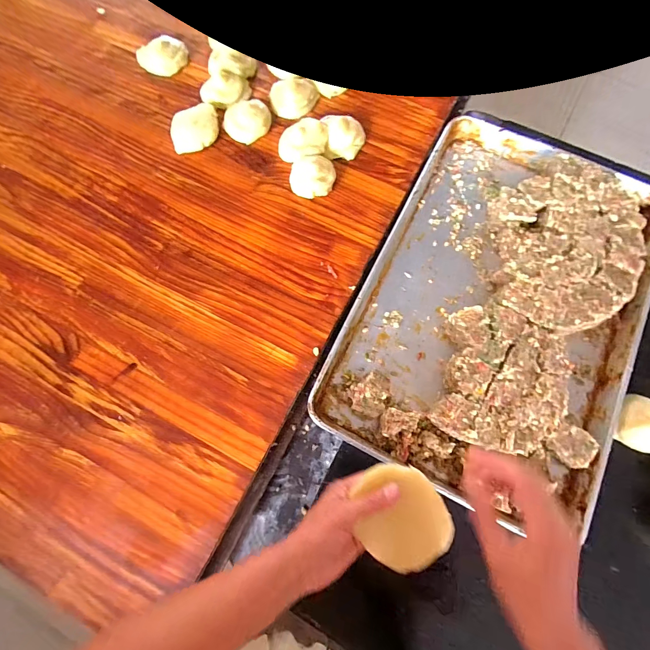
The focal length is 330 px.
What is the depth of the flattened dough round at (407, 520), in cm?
33.6
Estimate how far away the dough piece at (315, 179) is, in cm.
56.3
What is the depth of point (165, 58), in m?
0.627
